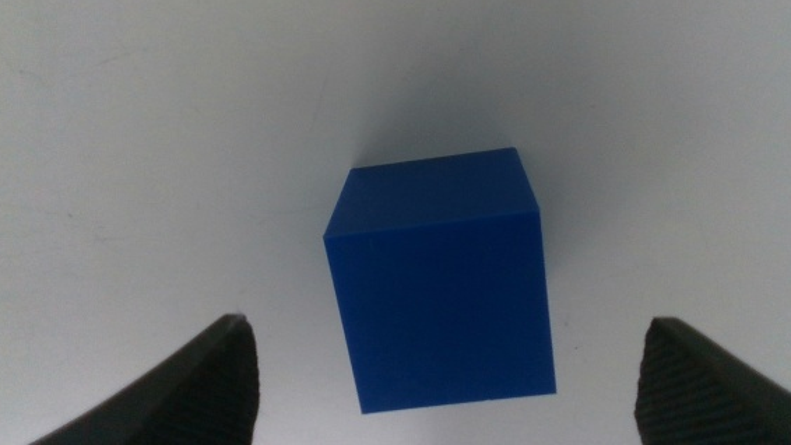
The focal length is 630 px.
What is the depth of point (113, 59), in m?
0.178
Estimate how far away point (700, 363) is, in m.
0.097
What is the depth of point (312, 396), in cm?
21.5
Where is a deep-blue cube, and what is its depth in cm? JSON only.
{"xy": [435, 234], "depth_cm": 13.8}
